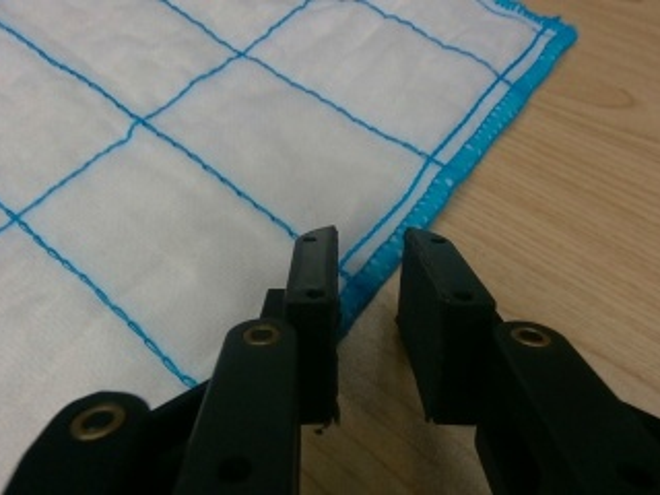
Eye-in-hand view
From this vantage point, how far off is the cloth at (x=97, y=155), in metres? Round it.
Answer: The cloth at (x=97, y=155) has a depth from the camera of 0.14 m.
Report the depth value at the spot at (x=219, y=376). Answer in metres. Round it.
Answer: From where the picture was taken, the spot at (x=219, y=376) is about 0.06 m away.
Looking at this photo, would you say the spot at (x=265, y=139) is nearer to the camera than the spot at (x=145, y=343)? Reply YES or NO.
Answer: NO.
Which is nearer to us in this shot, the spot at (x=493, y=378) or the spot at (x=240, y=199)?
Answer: Looking at the spot at (x=493, y=378) and the spot at (x=240, y=199), what sits nearer the lens is the spot at (x=493, y=378).
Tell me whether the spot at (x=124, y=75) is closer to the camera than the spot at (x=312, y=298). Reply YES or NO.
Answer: NO.
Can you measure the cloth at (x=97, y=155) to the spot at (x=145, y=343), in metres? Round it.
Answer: As the crow flies, the cloth at (x=97, y=155) to the spot at (x=145, y=343) is 0.07 m.
